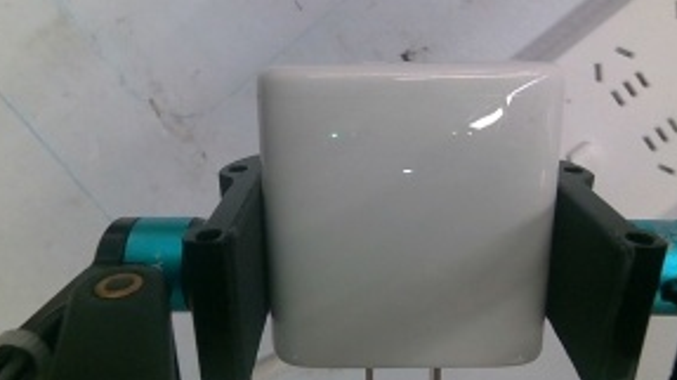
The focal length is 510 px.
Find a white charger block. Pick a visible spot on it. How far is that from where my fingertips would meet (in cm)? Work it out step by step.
Where the fingertips would meet: at (397, 223), depth ≈ 11.4 cm
White charger block: at (411, 147), depth ≈ 8.7 cm
Ahead = object depth - fingertip depth = 8.7 - 11.4 = -2.7 cm
Right of the fingertips ≈ 0.0 cm
Down from the fingertips ≈ -1.5 cm
Distance = √(ahead² + right² + down²) = √((-2.7)² + 0.0² + (-1.5)²) = 3.1 cm
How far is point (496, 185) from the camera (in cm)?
8.9
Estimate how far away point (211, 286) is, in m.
0.08
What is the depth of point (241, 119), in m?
0.25
